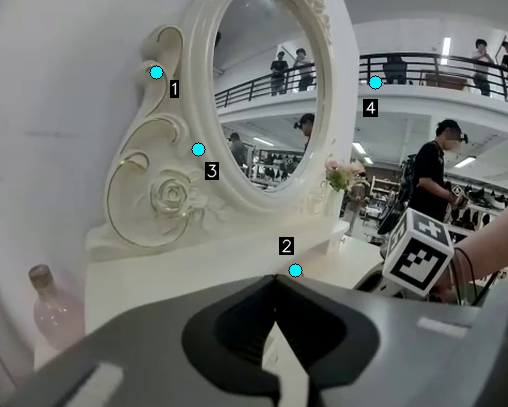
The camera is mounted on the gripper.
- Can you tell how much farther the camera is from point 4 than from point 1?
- 222.1 cm
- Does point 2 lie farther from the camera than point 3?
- yes
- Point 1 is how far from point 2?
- 47.9 cm
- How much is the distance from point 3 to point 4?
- 429.6 cm
